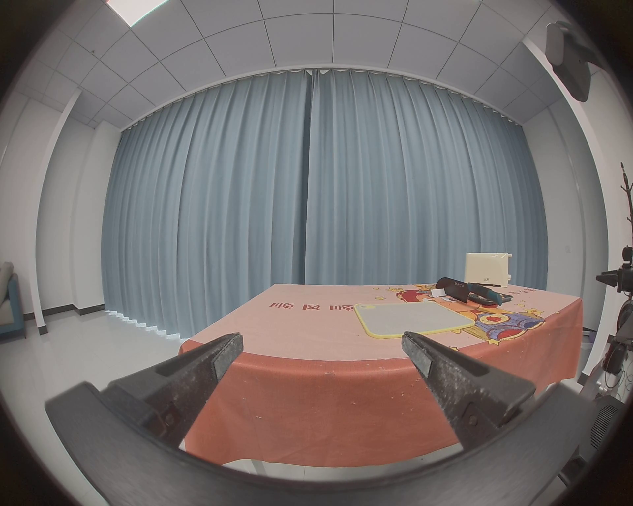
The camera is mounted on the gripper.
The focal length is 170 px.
Prompt: dist the surface at (219, 179) to the surface at (174, 224)? Roughly is fine. Reply in plain English.
Response: A string stretched from the surface at (219, 179) to the surface at (174, 224) would measure 2 feet.

Prompt: How far from the camera would you say the surface at (450, 227) is? Roughly is fine. Reply in plain English.
Response: The surface at (450, 227) is at a depth of 4 feet.

Prompt: Camera-to-surface at (382, 325) range? Roughly is fine. Reply in plain English.
Response: The surface at (382, 325) has a depth from the camera of 1 foot.

Prompt: distance camera the surface at (267, 173)
Roughly is fine. Reply in plain English.
Response: From the viewpoint of this photo, the surface at (267, 173) is 4 feet away.

Prompt: How much distance separates the camera from the surface at (275, 229)? Roughly is fine. Reply in plain English.
Response: In camera coordinates, the surface at (275, 229) has a depth of 4 feet.

